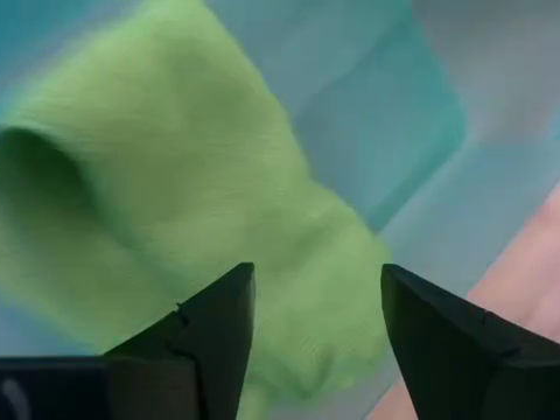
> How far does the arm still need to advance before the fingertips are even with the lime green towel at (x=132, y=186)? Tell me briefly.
About 2.7 cm, forward only.
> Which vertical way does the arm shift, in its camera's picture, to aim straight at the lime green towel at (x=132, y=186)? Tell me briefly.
Up, as the camera sees it.
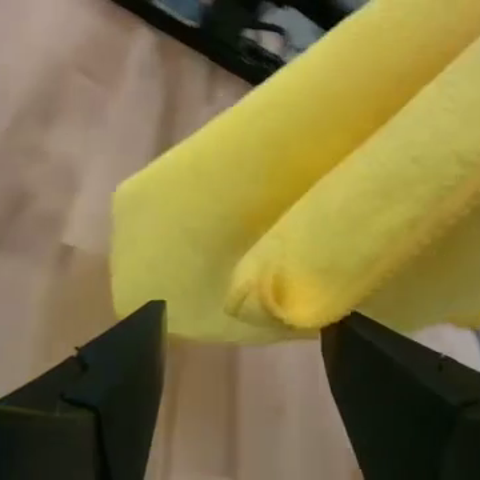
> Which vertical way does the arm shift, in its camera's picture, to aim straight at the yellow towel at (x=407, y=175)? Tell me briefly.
Up, as the camera sees it.
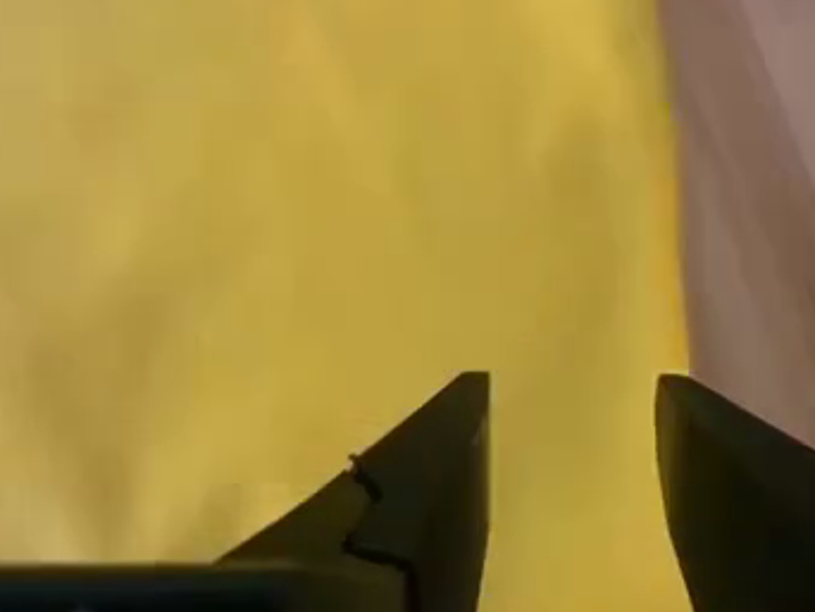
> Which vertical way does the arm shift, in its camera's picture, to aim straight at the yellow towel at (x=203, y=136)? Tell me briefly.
Up, as the camera sees it.
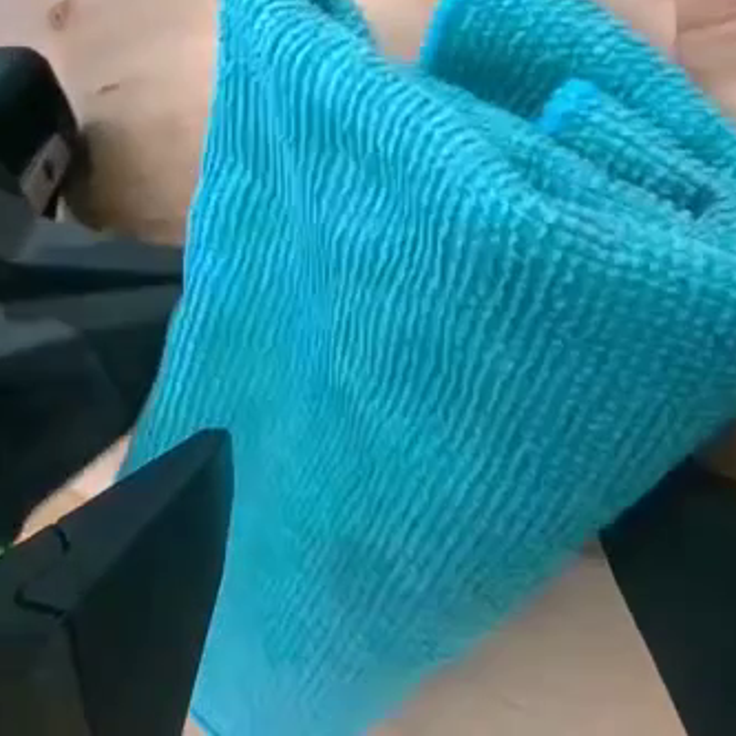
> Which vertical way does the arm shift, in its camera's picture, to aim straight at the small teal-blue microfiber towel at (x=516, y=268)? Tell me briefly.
Up, as the camera sees it.
